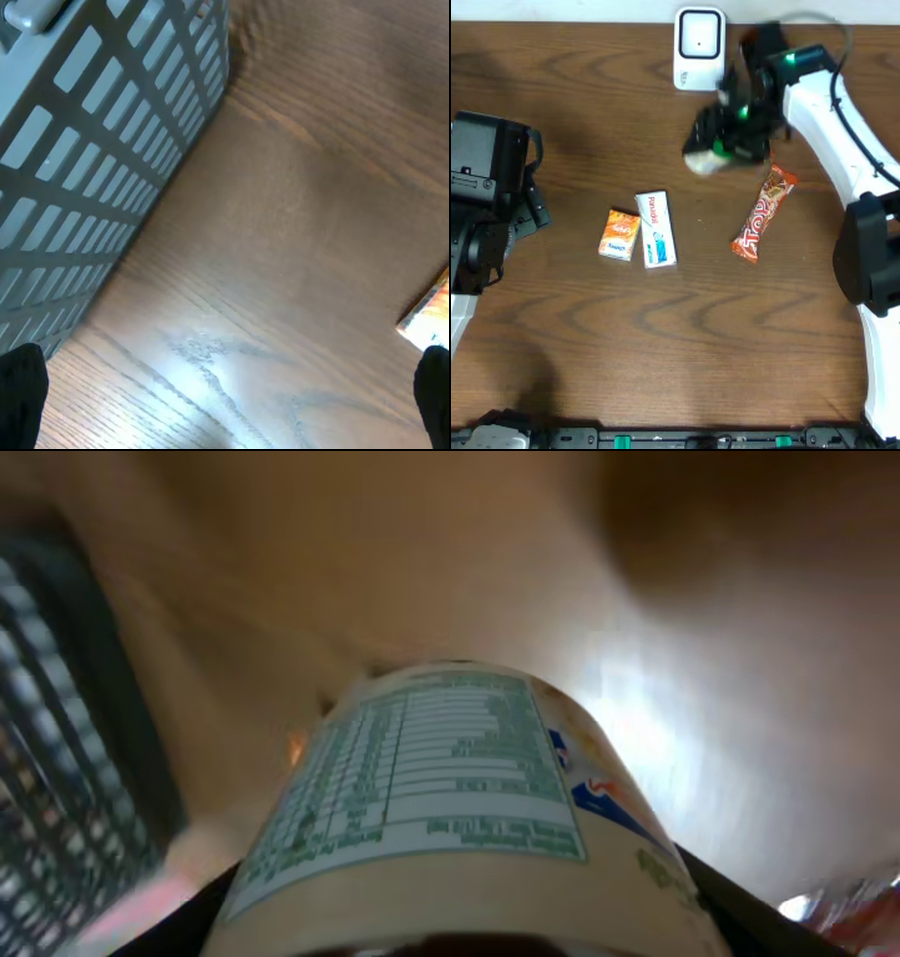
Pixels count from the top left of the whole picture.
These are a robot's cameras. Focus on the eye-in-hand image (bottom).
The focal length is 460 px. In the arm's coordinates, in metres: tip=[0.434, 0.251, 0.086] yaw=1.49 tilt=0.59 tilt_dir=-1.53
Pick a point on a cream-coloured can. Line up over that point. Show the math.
Cream-coloured can: at (449, 789)
Going straight down, the gripper lands at: (590, 698)
Offset right in the picture ≈ 0.009 m (measured in the arm's xy plane; from this camera angle, the point appears left of the landing spot)
Offset up in the picture ≈ 0.035 m (measured in the arm's xy plane; from this camera angle, the point appears below the landing spot)
Picture right, in the arm's axes = (cos(yaw), sin(yaw)) = (cos(1.49), sin(1.49)) = (0.081, 0.997)
Picture up, in the arm's axes = (-sin(yaw), cos(yaw)) = (-0.997, 0.081)
Move = offset right * picture right + offset up * picture up = 0.009 * (0.081, 0.997) + 0.035 * (-0.997, 0.081) = (-0.034, 0.012) m
New position = tip + move = (0.434, 0.251) + (-0.034, 0.012) = (0.400, 0.263) m
Distance to move = sqrt((-0.034)^2 + 0.012^2) = 0.036 m
Lined up before the move (within 0.02 m)? 0.036 >= 0.02, so no
